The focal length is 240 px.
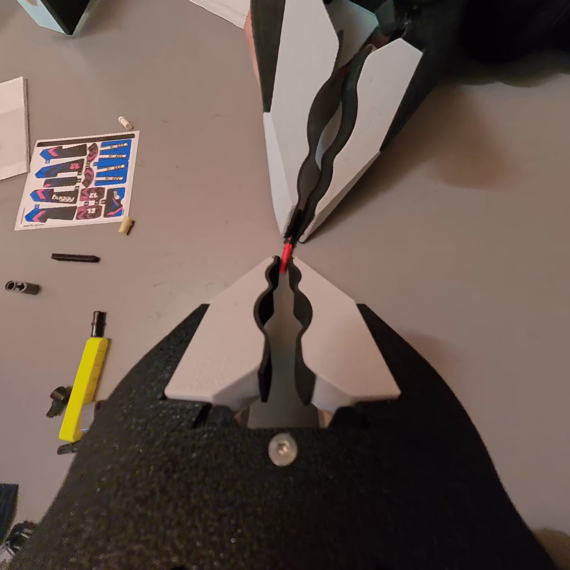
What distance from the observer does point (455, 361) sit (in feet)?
0.437

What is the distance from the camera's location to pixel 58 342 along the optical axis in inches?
5.93

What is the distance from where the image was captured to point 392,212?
15.8 centimetres

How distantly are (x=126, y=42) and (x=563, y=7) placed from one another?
0.324 meters

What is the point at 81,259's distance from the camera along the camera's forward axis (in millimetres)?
160

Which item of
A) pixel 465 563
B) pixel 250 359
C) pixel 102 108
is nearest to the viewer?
pixel 465 563

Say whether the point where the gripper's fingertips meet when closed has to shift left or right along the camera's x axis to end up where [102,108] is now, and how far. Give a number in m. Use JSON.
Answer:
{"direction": "left", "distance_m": 0.151}

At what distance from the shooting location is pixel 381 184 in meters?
0.164

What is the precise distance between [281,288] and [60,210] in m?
0.174

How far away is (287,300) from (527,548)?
0.120m

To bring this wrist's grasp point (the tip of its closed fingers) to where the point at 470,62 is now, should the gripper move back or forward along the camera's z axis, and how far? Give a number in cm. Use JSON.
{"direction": "forward", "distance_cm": 3.1}

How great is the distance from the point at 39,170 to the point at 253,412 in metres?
0.241

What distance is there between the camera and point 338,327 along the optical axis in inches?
3.39

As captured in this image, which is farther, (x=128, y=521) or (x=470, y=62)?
(x=470, y=62)

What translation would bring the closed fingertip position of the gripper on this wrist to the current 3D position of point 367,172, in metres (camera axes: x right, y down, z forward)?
(0.057, -0.064, 0.014)

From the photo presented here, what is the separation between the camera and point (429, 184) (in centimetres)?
16.1

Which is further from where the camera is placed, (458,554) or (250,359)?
(250,359)

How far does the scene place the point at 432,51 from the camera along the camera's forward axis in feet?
0.355

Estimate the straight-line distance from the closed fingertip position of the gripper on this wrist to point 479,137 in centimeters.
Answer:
16.3

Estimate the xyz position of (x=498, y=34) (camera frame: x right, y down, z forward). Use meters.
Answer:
(0.145, -0.171, 0.163)

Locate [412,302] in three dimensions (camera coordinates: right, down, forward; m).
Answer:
(0.076, 0.010, 0.143)

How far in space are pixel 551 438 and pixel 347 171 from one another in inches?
6.76

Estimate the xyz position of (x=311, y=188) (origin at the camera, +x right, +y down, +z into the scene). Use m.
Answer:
(0.019, -0.067, 0.167)

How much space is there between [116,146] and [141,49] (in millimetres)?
103

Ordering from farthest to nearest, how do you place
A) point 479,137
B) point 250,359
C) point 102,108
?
1. point 102,108
2. point 479,137
3. point 250,359

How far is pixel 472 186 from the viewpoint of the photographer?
0.158 meters
